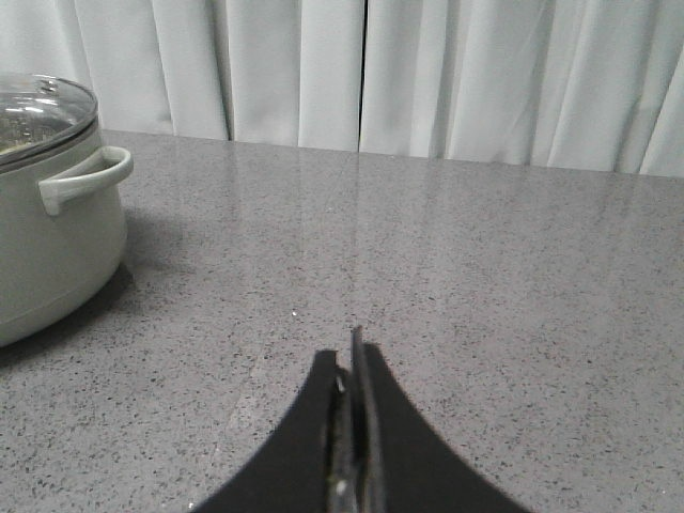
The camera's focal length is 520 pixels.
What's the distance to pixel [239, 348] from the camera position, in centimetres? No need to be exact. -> Estimated at 39 cm.
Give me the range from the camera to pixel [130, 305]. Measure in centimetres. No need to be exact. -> 43 cm or so.
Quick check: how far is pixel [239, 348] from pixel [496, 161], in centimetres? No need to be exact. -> 51 cm
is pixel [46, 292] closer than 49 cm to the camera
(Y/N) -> Y
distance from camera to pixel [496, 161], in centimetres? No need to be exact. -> Roughly 75 cm.
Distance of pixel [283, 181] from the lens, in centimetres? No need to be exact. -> The depth is 67 cm.
